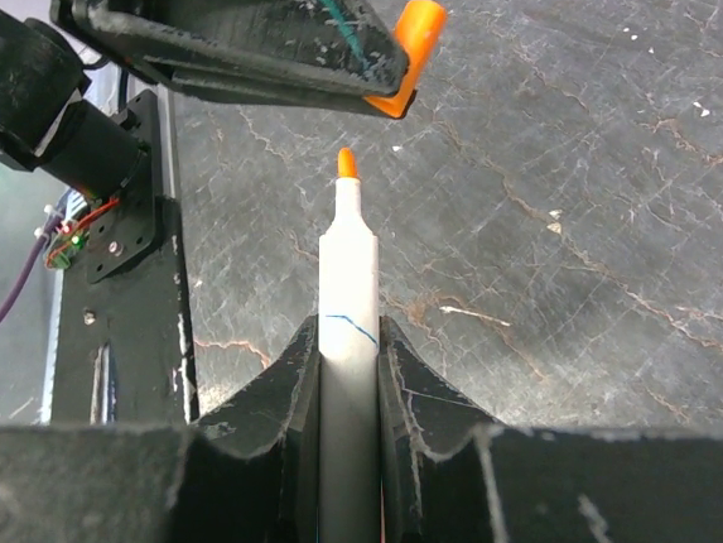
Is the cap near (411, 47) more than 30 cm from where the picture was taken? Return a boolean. false
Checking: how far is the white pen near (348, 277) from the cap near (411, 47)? 7.0 cm
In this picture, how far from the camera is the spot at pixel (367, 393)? 11.0 cm
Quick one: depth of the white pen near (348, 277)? 11.6 cm
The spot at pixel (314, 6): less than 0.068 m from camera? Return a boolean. false
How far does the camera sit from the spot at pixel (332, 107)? 16.5 cm
